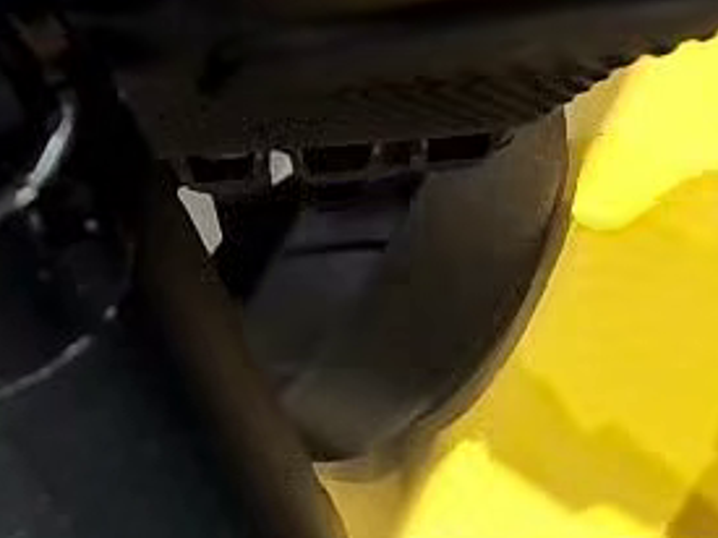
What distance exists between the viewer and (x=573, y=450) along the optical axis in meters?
0.157

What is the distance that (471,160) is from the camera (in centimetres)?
10.8

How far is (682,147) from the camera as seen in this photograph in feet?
0.578

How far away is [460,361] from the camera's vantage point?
18.8 centimetres

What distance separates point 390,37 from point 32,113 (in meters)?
0.027

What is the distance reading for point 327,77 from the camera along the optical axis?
0.067 metres

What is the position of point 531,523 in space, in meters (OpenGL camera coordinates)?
(0.033, -0.050, -0.156)

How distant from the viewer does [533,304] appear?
0.619 feet

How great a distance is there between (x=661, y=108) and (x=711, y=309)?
56 mm

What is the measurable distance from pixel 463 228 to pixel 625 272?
3.4 cm

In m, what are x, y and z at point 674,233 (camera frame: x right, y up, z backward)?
(0.060, 0.006, -0.166)

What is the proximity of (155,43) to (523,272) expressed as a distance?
0.144 m

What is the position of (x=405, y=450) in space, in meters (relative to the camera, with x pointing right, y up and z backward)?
(0.011, -0.045, -0.198)

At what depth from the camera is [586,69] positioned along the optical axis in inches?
2.86

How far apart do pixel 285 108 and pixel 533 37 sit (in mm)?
21

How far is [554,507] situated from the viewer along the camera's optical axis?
15.3 cm

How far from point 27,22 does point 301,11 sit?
0.061 ft

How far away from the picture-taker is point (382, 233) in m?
0.177
